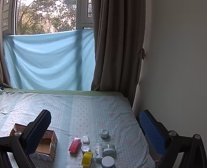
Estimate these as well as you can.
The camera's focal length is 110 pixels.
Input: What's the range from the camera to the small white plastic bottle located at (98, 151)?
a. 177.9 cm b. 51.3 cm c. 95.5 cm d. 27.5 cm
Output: b
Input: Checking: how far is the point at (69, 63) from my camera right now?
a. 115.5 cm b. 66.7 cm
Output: a
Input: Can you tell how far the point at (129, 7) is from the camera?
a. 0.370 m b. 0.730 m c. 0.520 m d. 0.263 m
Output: b
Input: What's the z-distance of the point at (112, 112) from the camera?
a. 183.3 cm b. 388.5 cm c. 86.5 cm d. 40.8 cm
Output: c
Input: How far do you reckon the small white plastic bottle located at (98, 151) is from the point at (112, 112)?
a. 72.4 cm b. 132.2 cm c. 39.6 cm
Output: c
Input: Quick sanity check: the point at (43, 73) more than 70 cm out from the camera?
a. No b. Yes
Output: b
